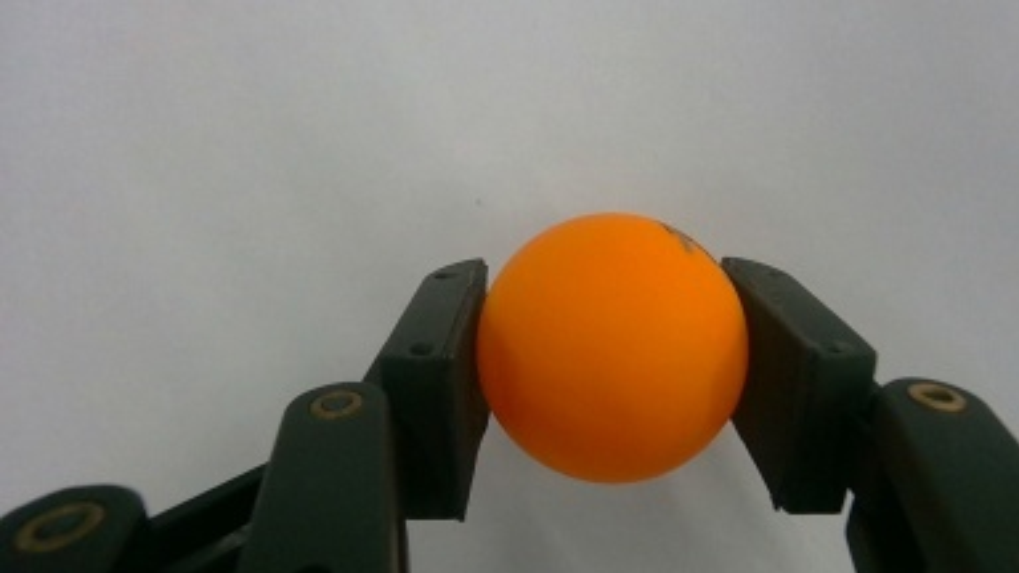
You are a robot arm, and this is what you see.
(1) How wide should I open the fingers to get around the orange ball at x=614, y=343?
Solution: 1.7 in
(2) Say the depth of the orange ball at x=614, y=343.
Solution: 3.3 in
